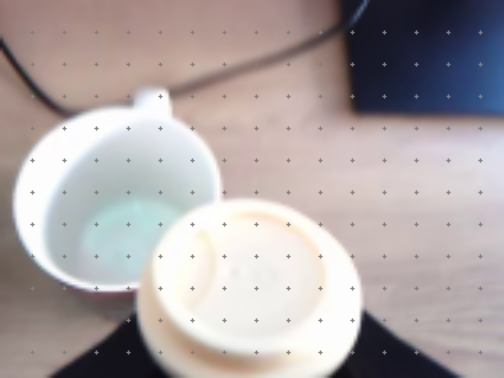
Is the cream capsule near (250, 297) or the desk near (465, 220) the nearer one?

The cream capsule is the nearer one.

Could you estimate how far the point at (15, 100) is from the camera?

About 31.6 centimetres from the camera.

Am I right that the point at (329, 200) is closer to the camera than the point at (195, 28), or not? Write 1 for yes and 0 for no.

1

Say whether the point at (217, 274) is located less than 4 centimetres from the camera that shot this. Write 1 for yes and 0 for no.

0

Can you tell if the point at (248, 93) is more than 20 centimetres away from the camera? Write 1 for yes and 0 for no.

1

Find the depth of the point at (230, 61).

The depth is 33.3 centimetres.

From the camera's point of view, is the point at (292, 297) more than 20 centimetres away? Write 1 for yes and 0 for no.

0

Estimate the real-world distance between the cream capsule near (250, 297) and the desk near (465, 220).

23.2 centimetres

